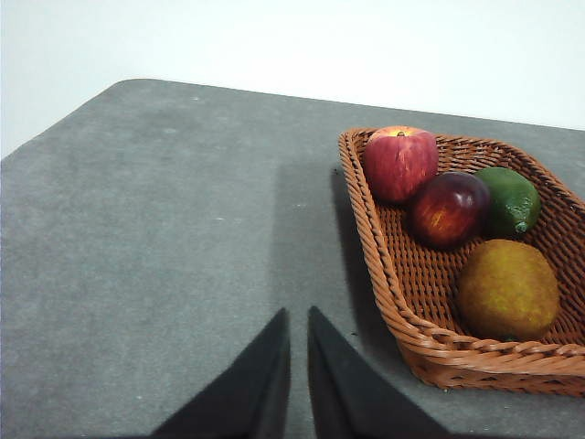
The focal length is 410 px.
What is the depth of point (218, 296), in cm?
28.4
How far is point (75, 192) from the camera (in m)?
0.37
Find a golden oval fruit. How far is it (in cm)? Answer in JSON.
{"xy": [508, 289], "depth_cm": 24.9}
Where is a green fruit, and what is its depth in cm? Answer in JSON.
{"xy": [508, 198], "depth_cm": 34.3}
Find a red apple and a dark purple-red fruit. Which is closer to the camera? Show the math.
Red apple: pixel (400, 160), depth ≈ 36.2 cm
Dark purple-red fruit: pixel (447, 208), depth ≈ 32.1 cm
Comparison: 32.1 < 36.2
Closer to the camera: dark purple-red fruit
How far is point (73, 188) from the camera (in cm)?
37.6
